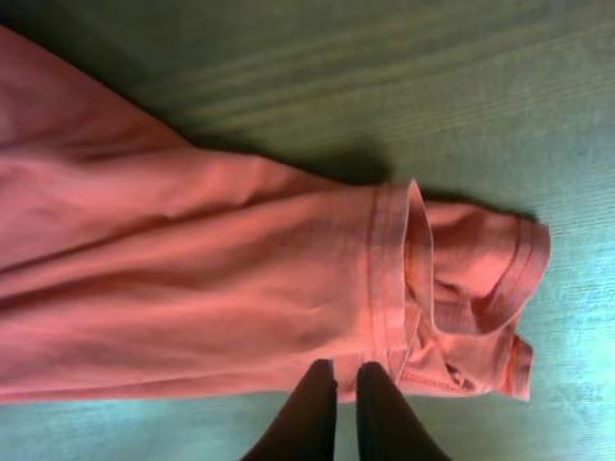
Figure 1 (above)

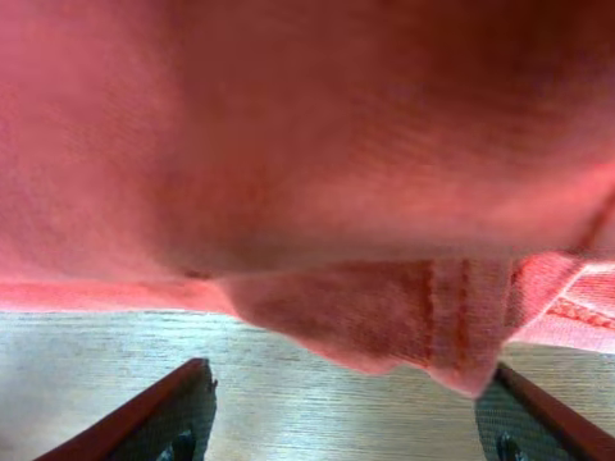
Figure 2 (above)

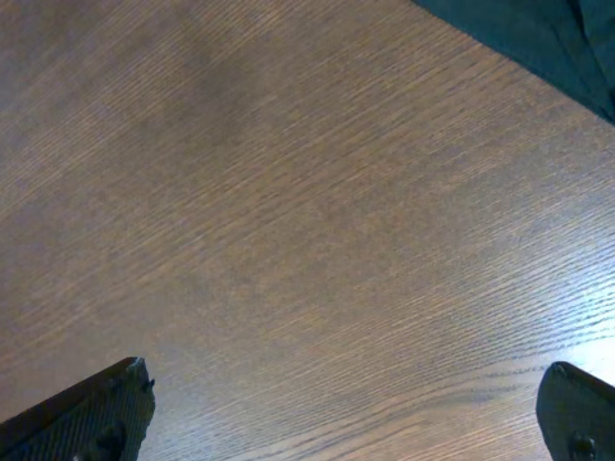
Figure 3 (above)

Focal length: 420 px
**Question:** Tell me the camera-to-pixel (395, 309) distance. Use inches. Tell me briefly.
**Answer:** It's roughly 10.6 in from the lens.

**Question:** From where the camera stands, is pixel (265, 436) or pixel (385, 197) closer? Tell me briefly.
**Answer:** Pixel (385, 197) sits closer.

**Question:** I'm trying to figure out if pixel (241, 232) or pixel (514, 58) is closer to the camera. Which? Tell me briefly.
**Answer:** Going with pixel (514, 58).

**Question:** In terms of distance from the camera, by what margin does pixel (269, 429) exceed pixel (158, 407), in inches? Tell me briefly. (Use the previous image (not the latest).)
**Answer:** Around 3.0 in deeper.

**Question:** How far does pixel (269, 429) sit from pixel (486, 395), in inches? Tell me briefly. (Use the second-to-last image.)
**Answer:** Just about 3.5 in.

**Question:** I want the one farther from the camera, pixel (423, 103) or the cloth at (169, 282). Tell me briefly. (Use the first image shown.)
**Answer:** The cloth at (169, 282) lies farther out.

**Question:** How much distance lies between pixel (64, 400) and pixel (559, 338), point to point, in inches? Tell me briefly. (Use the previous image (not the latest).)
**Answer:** Close to 7.5 in.

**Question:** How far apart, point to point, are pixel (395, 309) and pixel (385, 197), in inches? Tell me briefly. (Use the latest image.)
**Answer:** approx 2.9 in

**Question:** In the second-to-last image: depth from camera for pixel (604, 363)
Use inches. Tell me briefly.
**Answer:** Its depth is about 3.6 in.

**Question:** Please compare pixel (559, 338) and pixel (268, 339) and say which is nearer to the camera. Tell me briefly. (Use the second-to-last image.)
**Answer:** Pixel (559, 338) is nearer.

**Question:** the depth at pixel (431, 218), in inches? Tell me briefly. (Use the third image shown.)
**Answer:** Maybe 10.0 in.

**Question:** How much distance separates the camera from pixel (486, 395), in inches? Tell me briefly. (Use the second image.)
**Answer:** 3.4 in or so.

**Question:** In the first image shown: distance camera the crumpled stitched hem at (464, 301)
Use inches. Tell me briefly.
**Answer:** Maybe 8.3 in.

